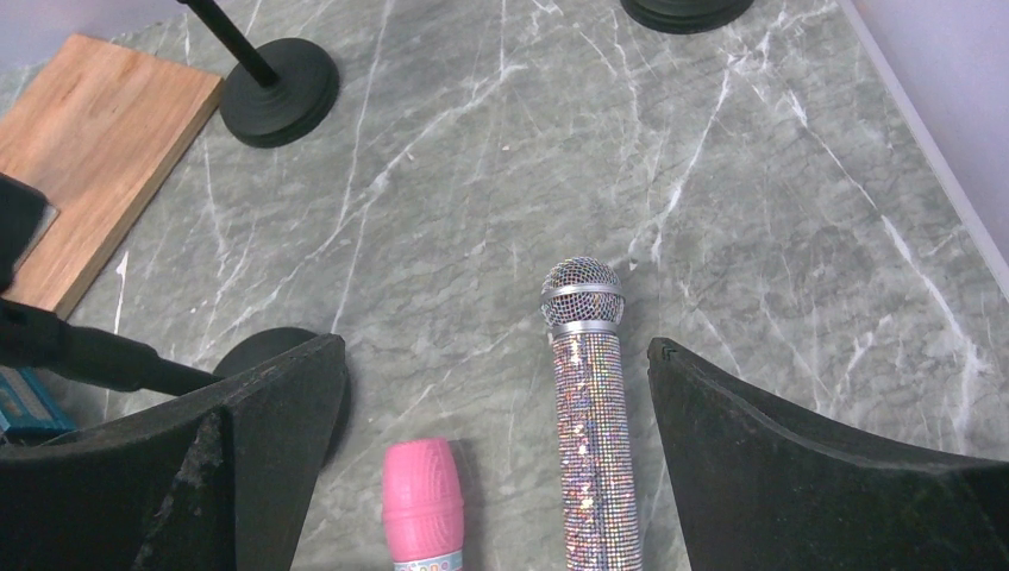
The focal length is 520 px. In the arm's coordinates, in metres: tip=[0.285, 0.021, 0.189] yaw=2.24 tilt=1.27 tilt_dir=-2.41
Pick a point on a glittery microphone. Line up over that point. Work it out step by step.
Glittery microphone: at (583, 297)
Going straight down, the gripper lands at: (562, 418)
Gap right in the image ≈ 0.016 m
Gap up in the image ≈ 0.064 m
Image right, in the arm's axes = (cos(yaw), sin(yaw)) = (cos(2.24), sin(2.24)) = (-0.620, 0.784)
Image up, in the arm's axes = (-sin(yaw), cos(yaw)) = (-0.784, -0.620)
Move = gap right × image right + gap up × image up = 0.016 × (-0.620, 0.784) + 0.064 × (-0.784, -0.620) = (-0.060, -0.027) m
New position = tip + move = (0.285, 0.021) + (-0.060, -0.027) = (0.225, -0.006) m
Length of the move = √((-0.060)² + (-0.027)²) = 0.066 m
Already lined up (within 0.02 m)? 0.066 ≥ 0.02, so no
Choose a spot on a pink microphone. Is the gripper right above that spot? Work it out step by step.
Pink microphone: at (421, 496)
Going straight down, the gripper lands at: (562, 418)
Gap right in the image ≈ -0.075 m
Gap up in the image ≈ -0.040 m
Image right, in the arm's axes = (cos(yaw), sin(yaw)) = (cos(2.24), sin(2.24)) = (-0.620, 0.784)
Image up, in the arm's axes = (-sin(yaw), cos(yaw)) = (-0.784, -0.620)
Move = gap right × image right + gap up × image up = -0.075 × (-0.620, 0.784) + (-0.040) × (-0.784, -0.620) = (0.078, -0.034) m
New position = tip + move = (0.285, 0.021) + (0.078, -0.034) = (0.363, -0.013) m
Length of the move = √(0.078² + (-0.034)²) = 0.085 m
Lined up (within 0.02 m)? 0.085 ≥ 0.02, so no
